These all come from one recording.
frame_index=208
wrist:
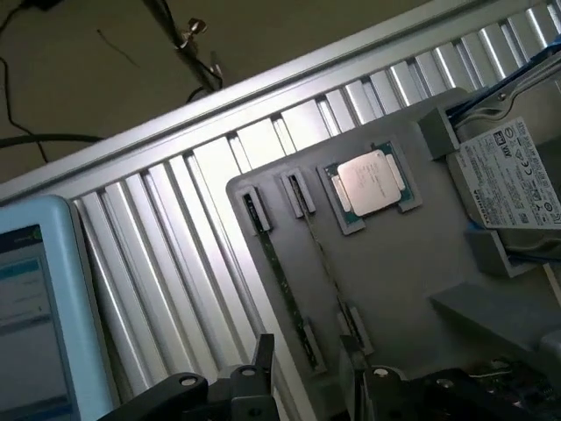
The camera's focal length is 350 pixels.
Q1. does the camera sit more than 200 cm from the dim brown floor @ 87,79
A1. No.

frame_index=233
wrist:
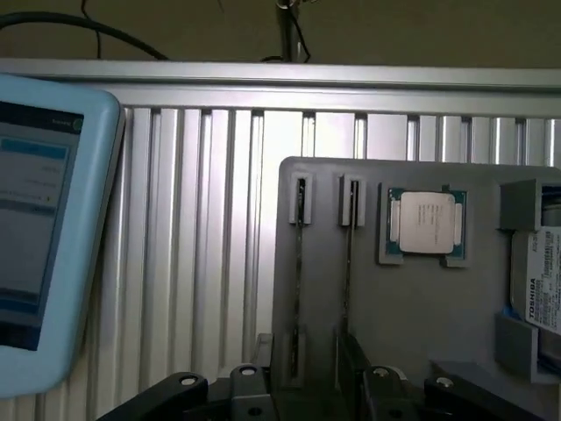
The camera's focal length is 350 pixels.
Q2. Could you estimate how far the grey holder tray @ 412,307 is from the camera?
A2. 24.9 cm, roughly.

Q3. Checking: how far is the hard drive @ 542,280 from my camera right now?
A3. Roughly 21.1 cm.

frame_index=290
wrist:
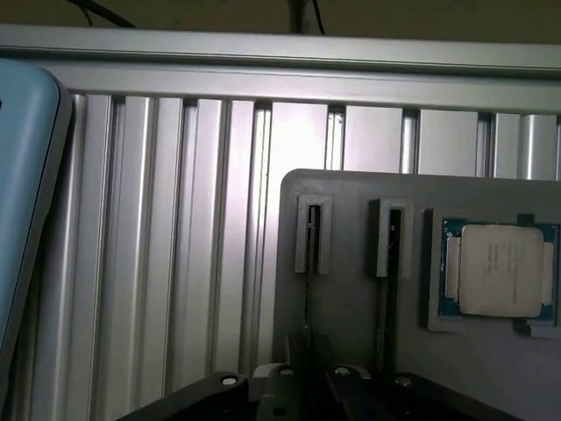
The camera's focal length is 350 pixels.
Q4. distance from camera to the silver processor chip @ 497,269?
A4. The silver processor chip @ 497,269 sits about 16.2 cm away.

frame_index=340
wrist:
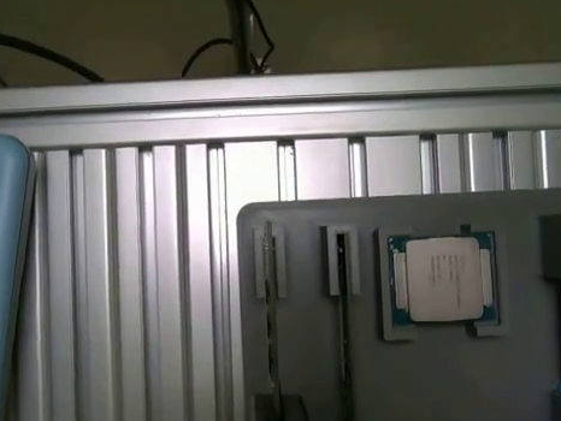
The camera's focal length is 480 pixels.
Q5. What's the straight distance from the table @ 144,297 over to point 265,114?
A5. approx 12.4 cm

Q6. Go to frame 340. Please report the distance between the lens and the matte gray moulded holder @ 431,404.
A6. Estimated at 25.9 cm.

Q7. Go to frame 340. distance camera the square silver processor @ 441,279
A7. Estimated at 25.2 cm.

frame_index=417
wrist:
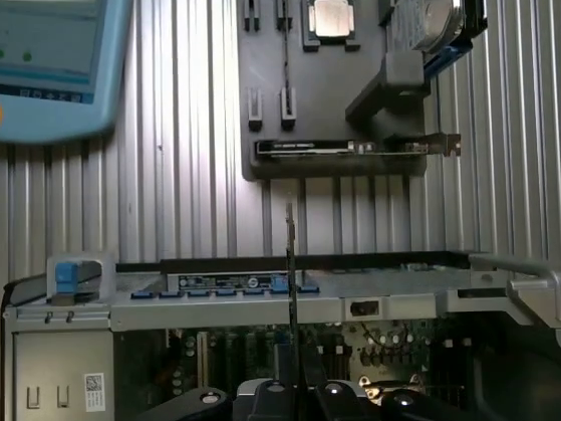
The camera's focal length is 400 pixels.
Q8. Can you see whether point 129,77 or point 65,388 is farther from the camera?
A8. Probably point 129,77.

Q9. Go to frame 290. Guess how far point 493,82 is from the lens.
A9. Roughly 18.4 cm.

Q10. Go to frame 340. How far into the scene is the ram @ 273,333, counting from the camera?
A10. It's 25.5 cm away.

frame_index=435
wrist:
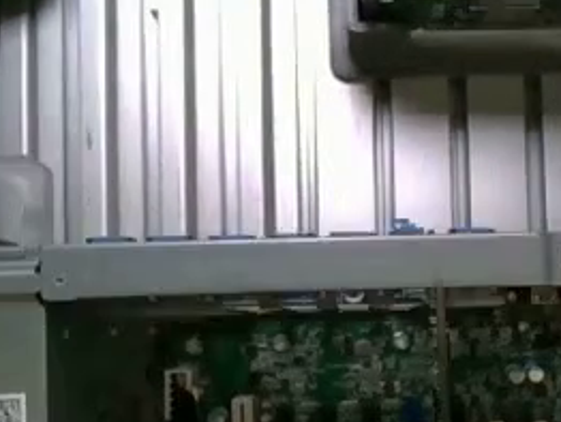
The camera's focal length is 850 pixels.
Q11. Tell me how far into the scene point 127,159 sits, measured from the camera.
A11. Roughly 44.6 cm.

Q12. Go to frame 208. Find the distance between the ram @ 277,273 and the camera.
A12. About 26.2 cm from the camera.

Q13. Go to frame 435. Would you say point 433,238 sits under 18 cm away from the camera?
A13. No.

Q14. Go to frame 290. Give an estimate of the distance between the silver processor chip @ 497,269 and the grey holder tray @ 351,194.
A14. My estimate is 7.7 cm.

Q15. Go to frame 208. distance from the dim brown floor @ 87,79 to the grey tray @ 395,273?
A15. I get 124.3 cm.

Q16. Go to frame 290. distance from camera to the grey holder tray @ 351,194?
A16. The camera is 17.7 cm from the grey holder tray @ 351,194.

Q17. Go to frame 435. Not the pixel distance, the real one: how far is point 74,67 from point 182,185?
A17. About 8.3 cm, straight-line.

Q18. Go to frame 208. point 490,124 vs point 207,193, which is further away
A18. It would be point 207,193.

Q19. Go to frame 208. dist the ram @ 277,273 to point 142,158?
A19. I'd say 14.5 cm.

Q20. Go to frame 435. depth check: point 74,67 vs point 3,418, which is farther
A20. Point 74,67, by depth.

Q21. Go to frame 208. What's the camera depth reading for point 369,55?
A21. Somewhere near 28.6 cm.

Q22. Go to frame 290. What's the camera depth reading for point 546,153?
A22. I'd say 18.0 cm.

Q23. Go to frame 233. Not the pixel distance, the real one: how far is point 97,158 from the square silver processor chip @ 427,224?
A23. About 22.8 cm apart.

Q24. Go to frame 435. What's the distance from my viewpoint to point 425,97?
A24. Close to 43.9 cm.

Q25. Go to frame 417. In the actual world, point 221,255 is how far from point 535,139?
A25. Looks like 38.6 cm.

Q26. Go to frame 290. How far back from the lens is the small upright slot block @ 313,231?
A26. That's 16.2 cm.

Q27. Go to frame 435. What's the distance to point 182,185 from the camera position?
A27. Roughly 44.2 cm from the viewpoint.

